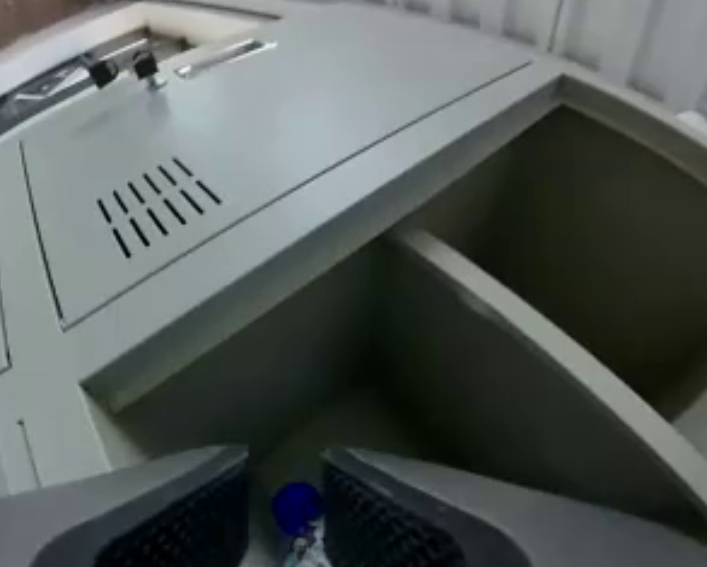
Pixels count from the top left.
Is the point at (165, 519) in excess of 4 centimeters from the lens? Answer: yes
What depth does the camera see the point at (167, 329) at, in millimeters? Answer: around 144 millimeters
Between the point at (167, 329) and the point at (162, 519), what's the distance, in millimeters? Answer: around 95 millimeters
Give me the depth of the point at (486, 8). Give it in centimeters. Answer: around 101.5 centimeters
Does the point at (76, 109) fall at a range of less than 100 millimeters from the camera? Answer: no
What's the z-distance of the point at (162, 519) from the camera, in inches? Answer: around 2.5 inches
